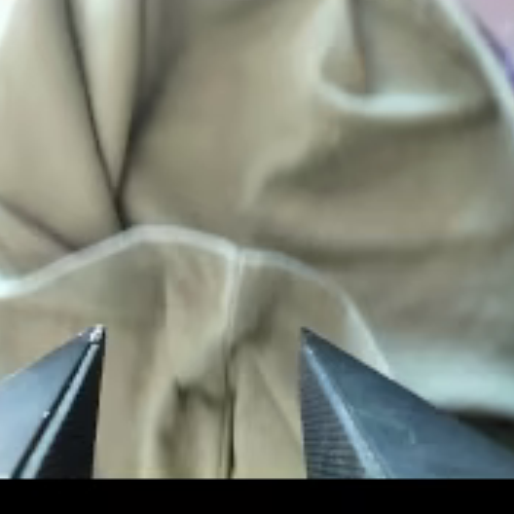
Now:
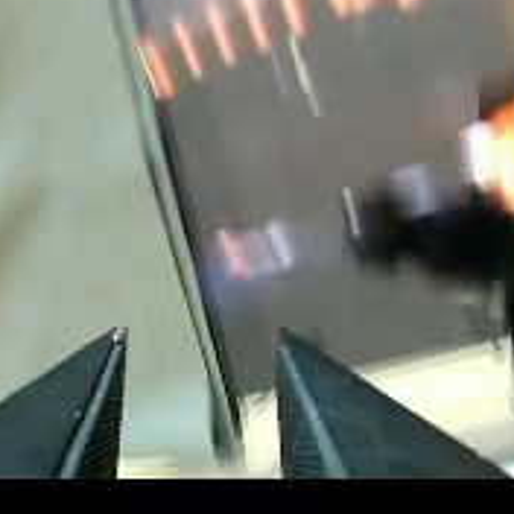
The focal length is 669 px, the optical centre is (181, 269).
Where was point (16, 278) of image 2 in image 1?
out of view
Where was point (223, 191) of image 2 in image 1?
out of view
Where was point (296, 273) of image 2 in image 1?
out of view
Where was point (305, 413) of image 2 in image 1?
on the gripper
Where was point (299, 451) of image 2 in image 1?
on the gripper
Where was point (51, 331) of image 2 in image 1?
out of view
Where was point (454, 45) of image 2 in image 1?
out of view
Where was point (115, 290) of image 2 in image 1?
out of view
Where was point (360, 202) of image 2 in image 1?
out of view
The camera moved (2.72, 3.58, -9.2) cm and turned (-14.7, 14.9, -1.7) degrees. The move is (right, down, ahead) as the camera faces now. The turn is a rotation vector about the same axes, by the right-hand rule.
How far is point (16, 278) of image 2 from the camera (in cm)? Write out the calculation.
Same point in image 1: out of view, so can't triangulate
Estimated depth ≈ 32.3 cm
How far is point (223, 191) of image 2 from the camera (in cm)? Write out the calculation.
Same point in image 1: out of view, so can't triangulate
Estimated depth ≈ 27.9 cm
